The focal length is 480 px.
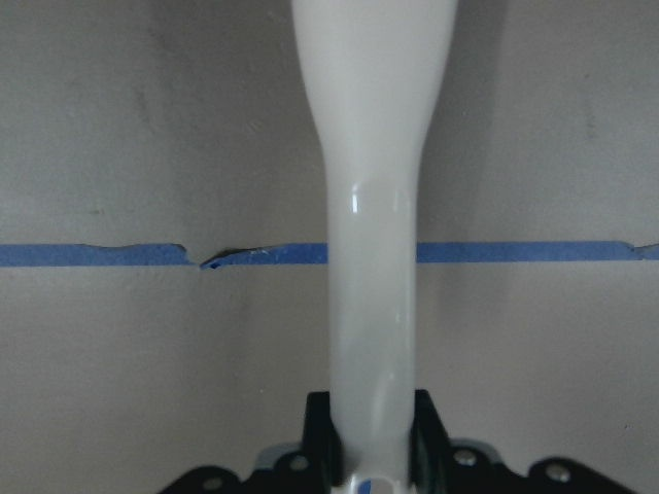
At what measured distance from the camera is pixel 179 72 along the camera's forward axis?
15.9 centimetres

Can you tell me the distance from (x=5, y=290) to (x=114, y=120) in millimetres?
88

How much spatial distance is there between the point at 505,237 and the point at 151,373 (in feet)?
0.554

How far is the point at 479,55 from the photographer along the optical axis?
16.4cm

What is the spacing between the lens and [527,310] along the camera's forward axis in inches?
8.71

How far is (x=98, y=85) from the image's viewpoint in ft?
0.521

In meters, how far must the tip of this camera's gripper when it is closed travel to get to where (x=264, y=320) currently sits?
0.071

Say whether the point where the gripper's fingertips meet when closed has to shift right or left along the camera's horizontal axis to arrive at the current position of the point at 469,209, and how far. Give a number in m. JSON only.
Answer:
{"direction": "right", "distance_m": 0.044}

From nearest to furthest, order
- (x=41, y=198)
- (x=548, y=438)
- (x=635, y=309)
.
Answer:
(x=41, y=198) → (x=635, y=309) → (x=548, y=438)

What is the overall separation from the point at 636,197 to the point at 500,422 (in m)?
0.135

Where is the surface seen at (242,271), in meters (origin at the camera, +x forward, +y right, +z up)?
(0.198, -0.037, -0.009)

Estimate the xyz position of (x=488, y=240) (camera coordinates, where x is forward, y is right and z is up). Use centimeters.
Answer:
(20.1, 6.6, 0.3)

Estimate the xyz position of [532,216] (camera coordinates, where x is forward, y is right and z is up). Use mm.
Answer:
(197, 83, 13)

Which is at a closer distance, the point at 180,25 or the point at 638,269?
the point at 180,25

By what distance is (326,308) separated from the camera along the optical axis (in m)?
0.211

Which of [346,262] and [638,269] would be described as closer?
[346,262]

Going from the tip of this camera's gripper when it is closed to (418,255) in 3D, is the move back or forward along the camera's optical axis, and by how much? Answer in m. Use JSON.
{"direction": "forward", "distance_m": 0.041}

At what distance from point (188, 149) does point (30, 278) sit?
0.284 ft

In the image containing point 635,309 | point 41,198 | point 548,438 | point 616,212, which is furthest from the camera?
point 548,438

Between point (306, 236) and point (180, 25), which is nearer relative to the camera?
point (180, 25)

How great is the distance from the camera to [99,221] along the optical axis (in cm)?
18.2

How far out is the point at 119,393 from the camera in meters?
0.224

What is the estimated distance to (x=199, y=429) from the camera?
24.1cm

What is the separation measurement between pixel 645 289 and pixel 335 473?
17.5 cm

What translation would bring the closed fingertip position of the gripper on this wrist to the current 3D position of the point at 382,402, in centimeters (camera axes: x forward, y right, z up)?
(-3.1, 0.2, 1.6)

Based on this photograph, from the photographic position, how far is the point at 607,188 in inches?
7.64

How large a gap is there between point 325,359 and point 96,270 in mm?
107
